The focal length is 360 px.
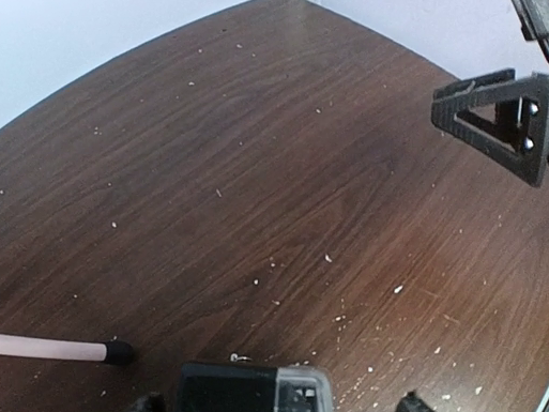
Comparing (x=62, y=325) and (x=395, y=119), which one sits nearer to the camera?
(x=62, y=325)

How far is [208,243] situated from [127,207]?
0.313 feet

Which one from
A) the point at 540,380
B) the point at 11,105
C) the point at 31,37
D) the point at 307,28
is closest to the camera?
the point at 540,380

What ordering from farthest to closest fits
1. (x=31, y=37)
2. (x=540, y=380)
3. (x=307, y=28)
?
(x=307, y=28) > (x=31, y=37) > (x=540, y=380)

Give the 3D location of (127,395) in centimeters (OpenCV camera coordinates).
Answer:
(-11.6, 14.7, 24.0)

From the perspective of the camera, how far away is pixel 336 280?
0.989ft

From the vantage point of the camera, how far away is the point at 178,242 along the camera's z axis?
0.320 meters

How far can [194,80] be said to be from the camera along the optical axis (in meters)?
0.458

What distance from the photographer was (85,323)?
0.889ft

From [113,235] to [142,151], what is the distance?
0.109 meters

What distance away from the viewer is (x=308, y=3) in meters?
0.615

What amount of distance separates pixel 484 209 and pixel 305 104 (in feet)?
0.801

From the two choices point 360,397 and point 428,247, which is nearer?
point 360,397

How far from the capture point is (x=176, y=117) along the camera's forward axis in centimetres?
41.6

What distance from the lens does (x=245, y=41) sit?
1.712 feet

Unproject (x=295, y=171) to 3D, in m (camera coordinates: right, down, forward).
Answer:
(0.022, -0.035, 0.369)

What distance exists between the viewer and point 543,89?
6.13 inches

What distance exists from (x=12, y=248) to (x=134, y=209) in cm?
14.6

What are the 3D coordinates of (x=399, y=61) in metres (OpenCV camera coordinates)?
(0.192, -0.226, 0.506)

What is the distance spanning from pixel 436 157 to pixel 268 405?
15.08 inches

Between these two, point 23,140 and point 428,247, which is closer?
point 428,247

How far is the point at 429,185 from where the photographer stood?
1.201 ft

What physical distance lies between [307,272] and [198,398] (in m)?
0.236
